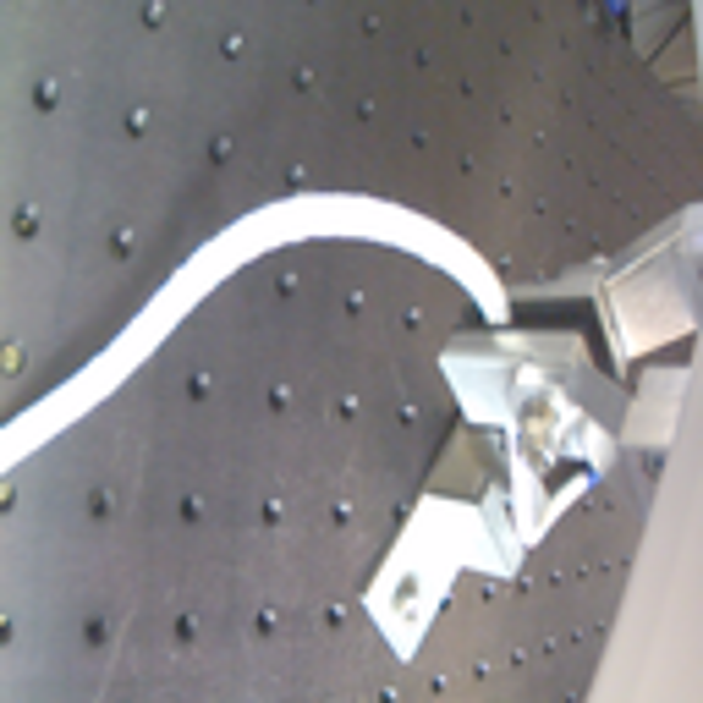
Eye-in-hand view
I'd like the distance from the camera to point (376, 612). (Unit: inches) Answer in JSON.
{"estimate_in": 7.2}
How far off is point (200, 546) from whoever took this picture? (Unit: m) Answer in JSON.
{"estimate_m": 0.150}
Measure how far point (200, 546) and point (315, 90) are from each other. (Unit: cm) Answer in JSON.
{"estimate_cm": 10.9}
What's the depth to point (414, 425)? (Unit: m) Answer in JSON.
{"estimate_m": 0.197}
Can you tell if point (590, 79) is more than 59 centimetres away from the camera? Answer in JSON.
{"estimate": false}
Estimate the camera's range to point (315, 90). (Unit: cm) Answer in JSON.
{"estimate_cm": 17.6}
